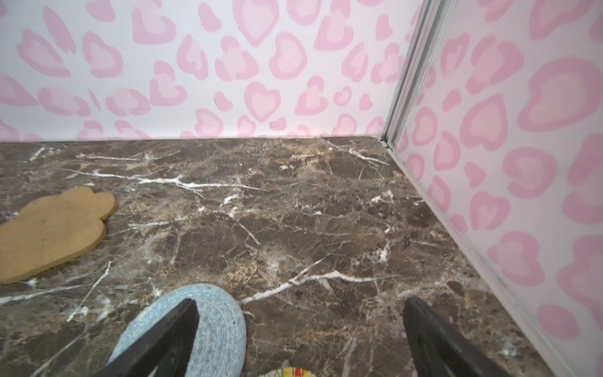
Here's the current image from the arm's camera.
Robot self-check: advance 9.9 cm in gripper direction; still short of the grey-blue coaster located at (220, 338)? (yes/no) no
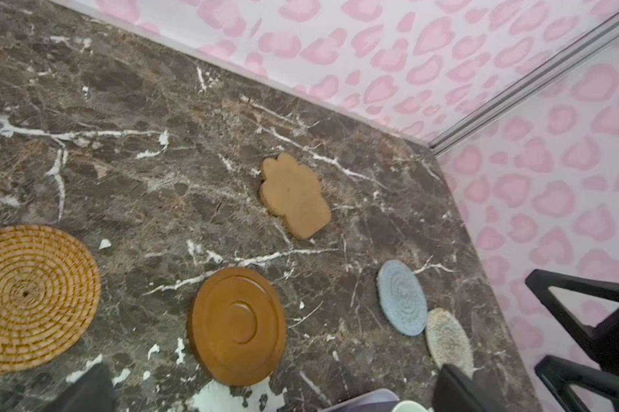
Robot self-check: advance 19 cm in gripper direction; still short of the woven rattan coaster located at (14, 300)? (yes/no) no
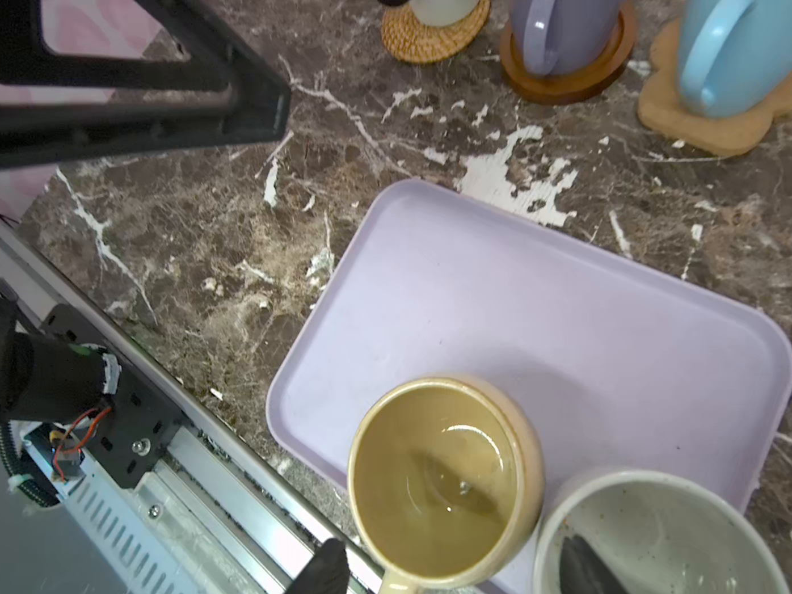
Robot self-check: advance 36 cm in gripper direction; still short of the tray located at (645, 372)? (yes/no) no
